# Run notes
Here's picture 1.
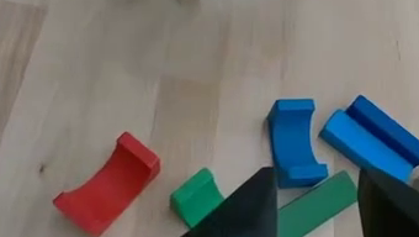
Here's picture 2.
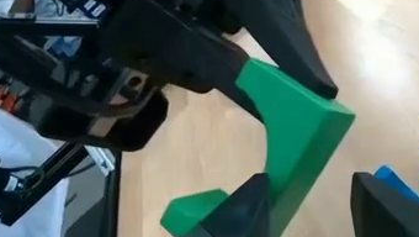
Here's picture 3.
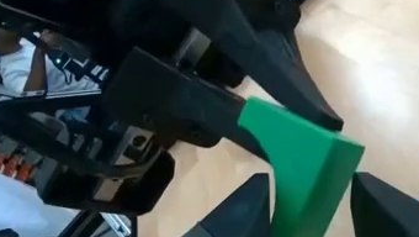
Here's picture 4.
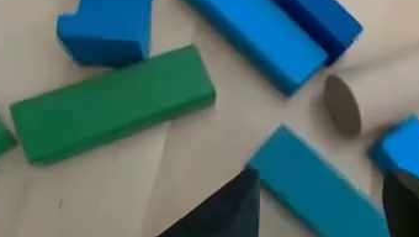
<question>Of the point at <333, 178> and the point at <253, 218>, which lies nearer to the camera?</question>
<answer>the point at <253, 218></answer>
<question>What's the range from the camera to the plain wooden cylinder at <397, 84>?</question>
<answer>around 15.8 cm</answer>
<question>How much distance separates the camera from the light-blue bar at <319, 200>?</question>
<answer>around 15.9 cm</answer>
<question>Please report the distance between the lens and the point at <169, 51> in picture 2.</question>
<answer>around 15.3 cm</answer>
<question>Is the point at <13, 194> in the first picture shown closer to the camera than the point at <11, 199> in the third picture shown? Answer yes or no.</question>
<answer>yes</answer>
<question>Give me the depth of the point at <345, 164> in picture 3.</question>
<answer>around 10.5 cm</answer>
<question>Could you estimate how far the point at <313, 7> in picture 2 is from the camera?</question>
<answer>around 49.0 cm</answer>
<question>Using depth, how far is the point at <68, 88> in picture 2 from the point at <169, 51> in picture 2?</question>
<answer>around 5.6 cm</answer>
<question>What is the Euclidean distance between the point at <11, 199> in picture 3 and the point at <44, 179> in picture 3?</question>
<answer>around 259.2 cm</answer>
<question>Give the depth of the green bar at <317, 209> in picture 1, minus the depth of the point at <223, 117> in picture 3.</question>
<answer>13.7 cm</answer>
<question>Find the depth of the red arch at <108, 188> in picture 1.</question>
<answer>around 26.1 cm</answer>
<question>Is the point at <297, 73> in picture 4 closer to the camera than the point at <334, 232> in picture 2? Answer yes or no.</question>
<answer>yes</answer>
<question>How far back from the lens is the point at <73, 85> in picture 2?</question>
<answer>around 18.7 cm</answer>
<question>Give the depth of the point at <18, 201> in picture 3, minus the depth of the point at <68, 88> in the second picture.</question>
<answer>233.5 cm</answer>
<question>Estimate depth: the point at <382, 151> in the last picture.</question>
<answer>around 16.5 cm</answer>
